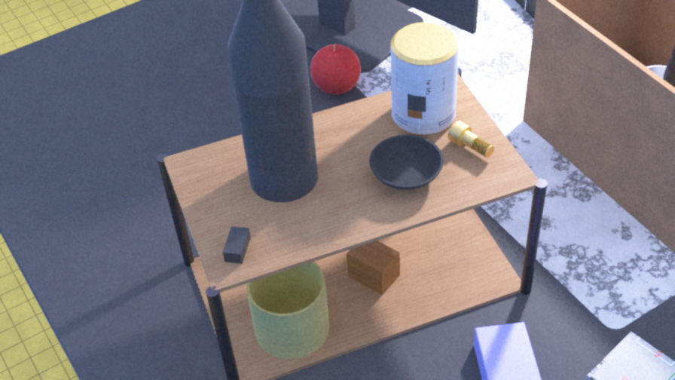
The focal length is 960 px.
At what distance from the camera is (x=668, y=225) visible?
3.920 feet

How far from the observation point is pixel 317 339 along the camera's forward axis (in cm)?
111.9

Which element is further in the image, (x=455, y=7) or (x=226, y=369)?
(x=455, y=7)

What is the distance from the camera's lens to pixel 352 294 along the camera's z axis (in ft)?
3.882

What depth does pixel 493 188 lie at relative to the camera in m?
1.042

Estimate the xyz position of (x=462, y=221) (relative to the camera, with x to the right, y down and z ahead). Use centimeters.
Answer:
(16.3, 4.1, 125.6)

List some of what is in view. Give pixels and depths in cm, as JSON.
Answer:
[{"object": "can", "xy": [424, 78], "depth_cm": 103.9}, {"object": "block", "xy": [236, 245], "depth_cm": 98.5}, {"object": "bowl", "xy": [406, 161], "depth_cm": 107.2}]

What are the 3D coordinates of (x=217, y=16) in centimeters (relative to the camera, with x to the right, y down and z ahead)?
(-20.0, -28.8, 160.4)

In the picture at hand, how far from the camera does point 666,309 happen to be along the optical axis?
115.0 cm

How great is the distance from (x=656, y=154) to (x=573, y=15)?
0.653 ft

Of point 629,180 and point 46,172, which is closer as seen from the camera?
point 629,180

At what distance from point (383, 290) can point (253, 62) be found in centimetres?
38.4

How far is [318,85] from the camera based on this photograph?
142.7 cm

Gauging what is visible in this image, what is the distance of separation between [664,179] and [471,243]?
0.246 m

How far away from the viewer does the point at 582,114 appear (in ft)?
4.122

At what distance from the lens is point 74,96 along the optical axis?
1482mm

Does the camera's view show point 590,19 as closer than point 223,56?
Yes

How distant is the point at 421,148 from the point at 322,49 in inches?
15.89
